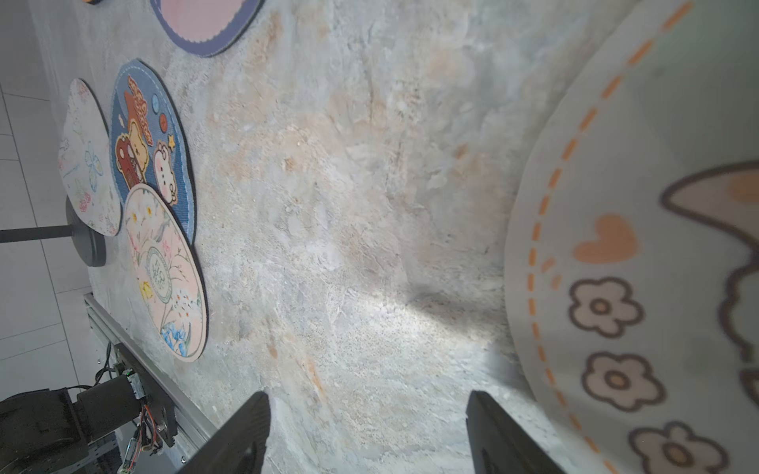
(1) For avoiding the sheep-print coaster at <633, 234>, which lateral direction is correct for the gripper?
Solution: left
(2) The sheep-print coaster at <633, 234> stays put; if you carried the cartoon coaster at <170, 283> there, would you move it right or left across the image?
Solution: right
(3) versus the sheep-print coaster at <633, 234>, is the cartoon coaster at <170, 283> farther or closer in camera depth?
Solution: farther
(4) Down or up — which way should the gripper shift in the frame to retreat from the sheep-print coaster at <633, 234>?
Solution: down
